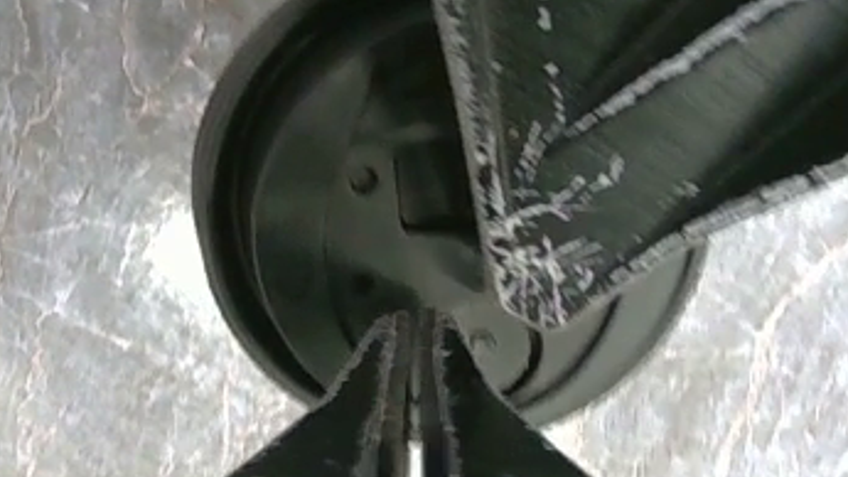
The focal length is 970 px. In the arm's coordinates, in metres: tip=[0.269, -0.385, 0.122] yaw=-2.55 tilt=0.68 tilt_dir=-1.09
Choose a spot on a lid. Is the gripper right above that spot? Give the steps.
Lid: pixel (303, 239)
Spot straight below the gripper: (380, 203)
Gap right in the picture ≈ -0.017 m
Gap up in the picture ≈ 0.015 m, ignoring height (the point only appears below the landing spot because of the viewpoint)
Picture right, in the arm's axes = (cos(yaw), sin(yaw)) = (cos(-2.55), sin(-2.55)) = (-0.830, -0.558)
Picture up, in the arm's axes = (-sin(yaw), cos(yaw)) = (0.558, -0.830)
Move = gap right × picture right + gap up × picture up = -0.017 × (-0.830, -0.558) + 0.015 × (0.558, -0.830) = (0.022, -0.003) m
Target = tip + move = (0.269, -0.385) + (0.022, -0.003) = (0.291, -0.388) m
Distance to move = √(0.022² + (-0.003)²) = 0.022 m
Lined up (within 0.02 m)? 0.022 ≥ 0.02, so no
